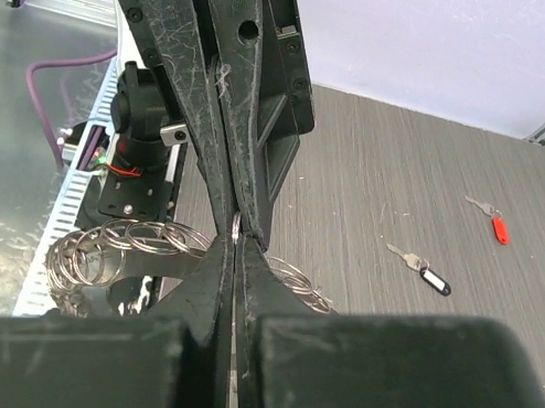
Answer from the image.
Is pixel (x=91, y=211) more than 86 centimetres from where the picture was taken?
No.

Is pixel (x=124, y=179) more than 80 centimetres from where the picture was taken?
No.

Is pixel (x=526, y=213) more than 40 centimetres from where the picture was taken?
Yes.

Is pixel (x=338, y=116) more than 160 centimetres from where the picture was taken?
No.

